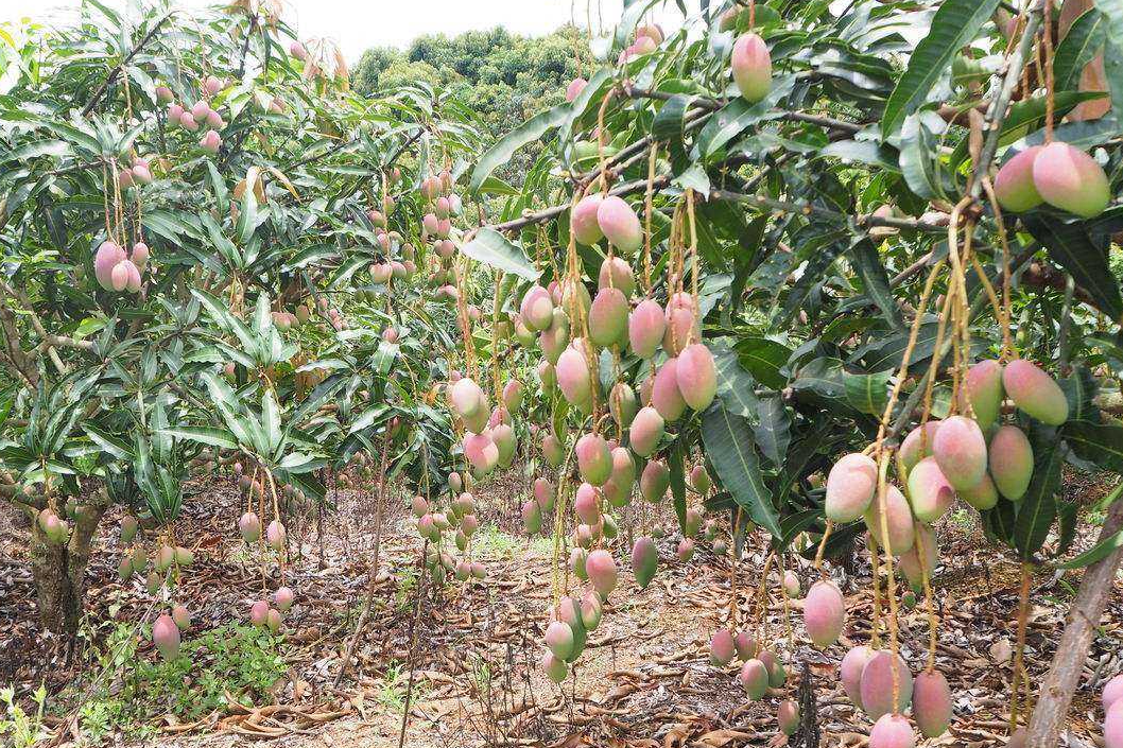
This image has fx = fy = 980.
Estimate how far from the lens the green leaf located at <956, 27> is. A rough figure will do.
0.9 m.
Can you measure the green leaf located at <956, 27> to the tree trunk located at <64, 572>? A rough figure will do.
3.2 m.
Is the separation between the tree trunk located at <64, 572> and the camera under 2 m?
No.
